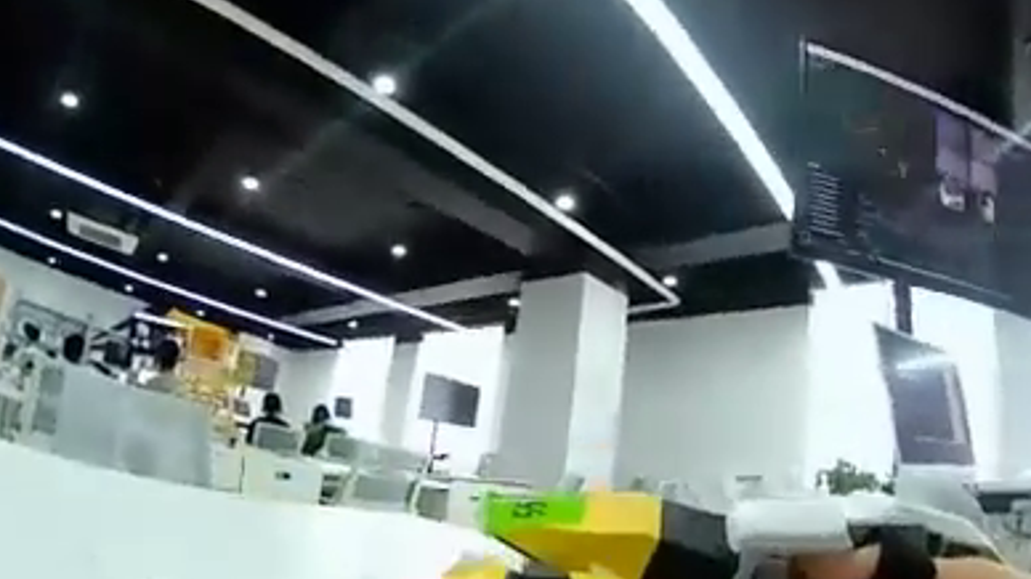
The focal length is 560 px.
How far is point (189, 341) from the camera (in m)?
2.333
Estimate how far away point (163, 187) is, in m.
4.246
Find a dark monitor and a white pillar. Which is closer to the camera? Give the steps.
Dark monitor: at (918, 192), depth ~ 73.9 cm
White pillar: at (569, 338), depth ~ 454.7 cm
Depths: 73.9 < 454.7
Answer: dark monitor
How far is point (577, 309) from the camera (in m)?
4.583
